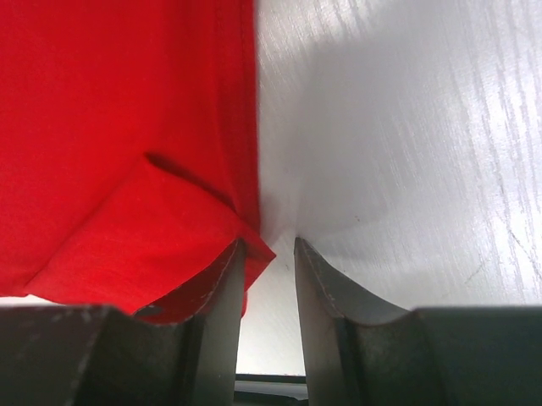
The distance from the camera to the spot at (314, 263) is 109 millimetres.
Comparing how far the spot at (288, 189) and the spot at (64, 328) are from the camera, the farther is the spot at (288, 189).
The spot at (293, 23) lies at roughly 101 millimetres from the camera.
